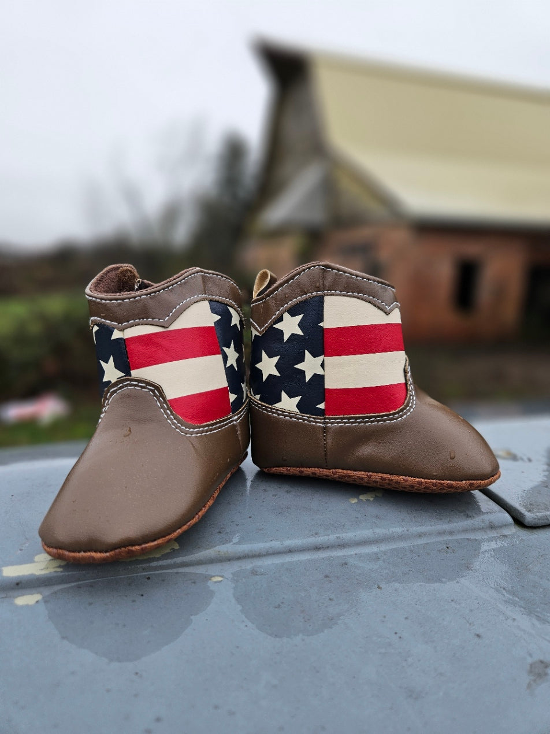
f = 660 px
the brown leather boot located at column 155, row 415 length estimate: 130 millimeters
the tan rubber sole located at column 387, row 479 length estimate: 104 millimeters
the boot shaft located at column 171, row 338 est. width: 73 millimeters
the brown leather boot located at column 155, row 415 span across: 65 millimeters
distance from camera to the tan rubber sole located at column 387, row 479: 306 millimeters
